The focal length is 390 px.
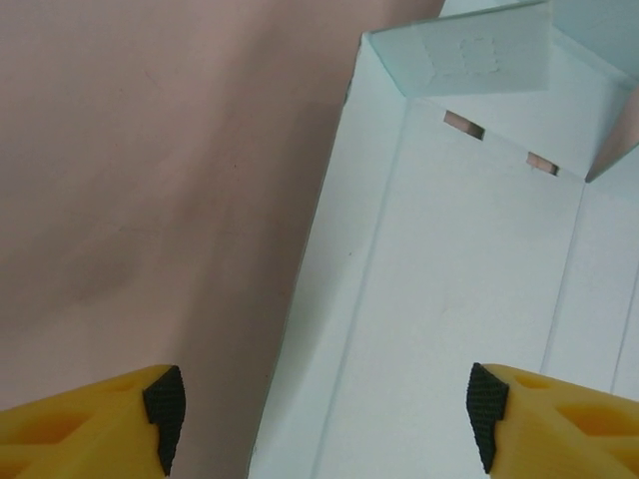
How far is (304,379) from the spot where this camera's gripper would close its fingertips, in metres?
0.047

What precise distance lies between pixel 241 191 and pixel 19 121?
0.064 m

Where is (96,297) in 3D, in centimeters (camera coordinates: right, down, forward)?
(-6.7, 1.8, 11.7)

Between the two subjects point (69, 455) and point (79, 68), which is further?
point (79, 68)

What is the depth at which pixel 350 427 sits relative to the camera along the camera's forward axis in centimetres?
14.7

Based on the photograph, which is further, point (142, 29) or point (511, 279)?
point (511, 279)

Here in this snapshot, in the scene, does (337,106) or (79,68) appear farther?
(337,106)

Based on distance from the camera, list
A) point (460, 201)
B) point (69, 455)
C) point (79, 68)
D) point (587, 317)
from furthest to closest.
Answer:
1. point (587, 317)
2. point (460, 201)
3. point (79, 68)
4. point (69, 455)

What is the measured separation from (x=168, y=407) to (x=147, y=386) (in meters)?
0.011

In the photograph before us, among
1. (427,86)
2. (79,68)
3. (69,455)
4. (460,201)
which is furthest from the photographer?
(460,201)

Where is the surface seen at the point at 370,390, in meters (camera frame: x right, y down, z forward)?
(0.019, 0.058, 0.149)

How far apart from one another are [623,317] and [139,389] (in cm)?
21.9

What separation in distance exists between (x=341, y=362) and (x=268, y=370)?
0.028 metres

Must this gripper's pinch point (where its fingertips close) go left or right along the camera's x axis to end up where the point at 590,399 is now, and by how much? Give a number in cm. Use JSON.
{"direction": "right", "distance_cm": 4.8}

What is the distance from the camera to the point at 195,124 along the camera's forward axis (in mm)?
125

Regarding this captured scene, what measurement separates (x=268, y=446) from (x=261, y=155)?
9.9 centimetres

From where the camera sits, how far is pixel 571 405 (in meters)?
0.070

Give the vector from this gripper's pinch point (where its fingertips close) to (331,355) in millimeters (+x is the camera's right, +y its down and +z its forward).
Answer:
(3, 7, 48)

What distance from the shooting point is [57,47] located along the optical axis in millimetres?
112

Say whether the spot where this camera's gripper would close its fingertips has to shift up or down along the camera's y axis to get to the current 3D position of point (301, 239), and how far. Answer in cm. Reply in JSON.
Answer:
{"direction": "up", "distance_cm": 3.5}

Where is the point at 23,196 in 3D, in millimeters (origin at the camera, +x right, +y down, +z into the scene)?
(-84, -12, 110)

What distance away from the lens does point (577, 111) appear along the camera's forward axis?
0.177 m

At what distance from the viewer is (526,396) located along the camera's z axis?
0.236ft

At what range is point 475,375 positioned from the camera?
0.091m

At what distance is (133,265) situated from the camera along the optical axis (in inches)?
4.74

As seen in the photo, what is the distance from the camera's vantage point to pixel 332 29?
0.453 feet

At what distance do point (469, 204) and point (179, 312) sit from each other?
0.118m
